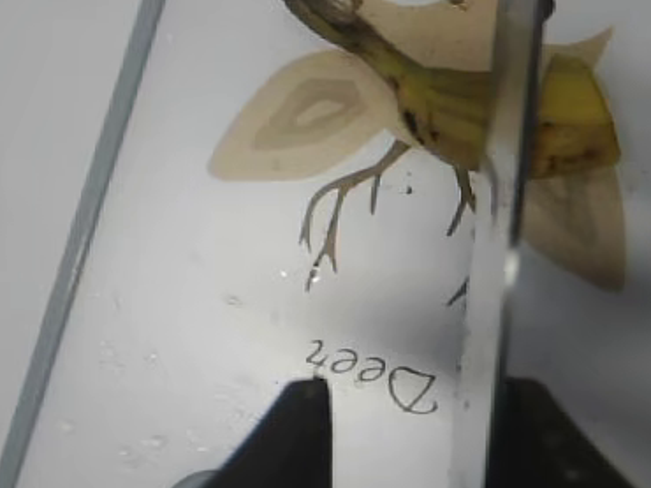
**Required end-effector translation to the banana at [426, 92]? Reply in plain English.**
About 0.6 centimeters to the right, 1.8 centimeters up and 14.9 centimeters forward.

